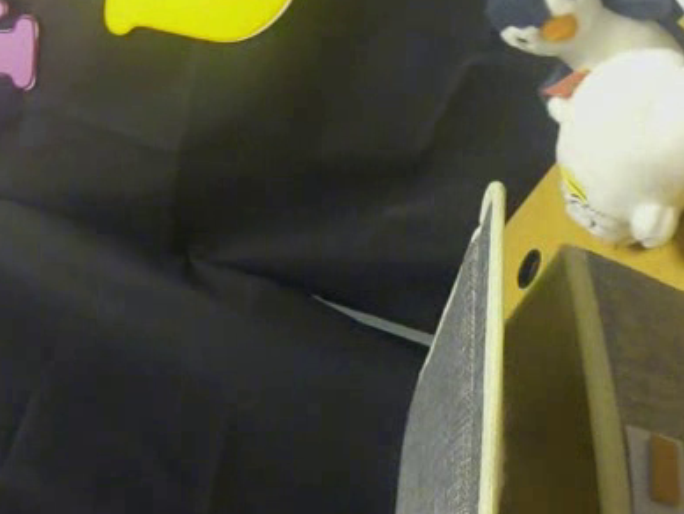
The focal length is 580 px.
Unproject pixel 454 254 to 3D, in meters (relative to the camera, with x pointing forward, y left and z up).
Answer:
(1.037, -0.202, 0.008)

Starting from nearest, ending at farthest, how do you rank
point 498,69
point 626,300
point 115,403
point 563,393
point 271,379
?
point 563,393 → point 626,300 → point 498,69 → point 115,403 → point 271,379

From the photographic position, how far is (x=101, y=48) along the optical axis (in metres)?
0.855

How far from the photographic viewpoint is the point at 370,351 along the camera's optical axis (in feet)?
3.644

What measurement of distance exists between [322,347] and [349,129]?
0.466 meters

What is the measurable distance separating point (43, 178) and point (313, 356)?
2.306ft

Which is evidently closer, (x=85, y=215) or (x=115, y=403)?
(x=115, y=403)

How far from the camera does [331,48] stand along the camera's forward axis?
79.6cm

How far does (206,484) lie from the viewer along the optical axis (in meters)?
0.838

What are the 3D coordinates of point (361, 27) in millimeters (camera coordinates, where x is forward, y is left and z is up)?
(760, -8, 374)

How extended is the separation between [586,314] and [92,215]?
1.101m

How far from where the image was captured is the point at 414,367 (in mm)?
1116

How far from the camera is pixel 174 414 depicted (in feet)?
2.964

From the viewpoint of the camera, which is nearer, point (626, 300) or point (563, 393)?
point (563, 393)

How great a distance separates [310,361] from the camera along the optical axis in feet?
3.452

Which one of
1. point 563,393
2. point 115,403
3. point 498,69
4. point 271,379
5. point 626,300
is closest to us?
point 563,393

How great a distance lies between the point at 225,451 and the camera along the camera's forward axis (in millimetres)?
886

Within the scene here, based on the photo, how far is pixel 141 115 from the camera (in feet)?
3.081

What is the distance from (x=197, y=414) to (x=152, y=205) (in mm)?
461

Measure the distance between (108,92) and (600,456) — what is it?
988 millimetres

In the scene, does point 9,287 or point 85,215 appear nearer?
point 9,287

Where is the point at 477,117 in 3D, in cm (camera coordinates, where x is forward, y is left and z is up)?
(83.0, -18.8, 24.6)

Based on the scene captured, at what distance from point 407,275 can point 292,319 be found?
0.781 feet
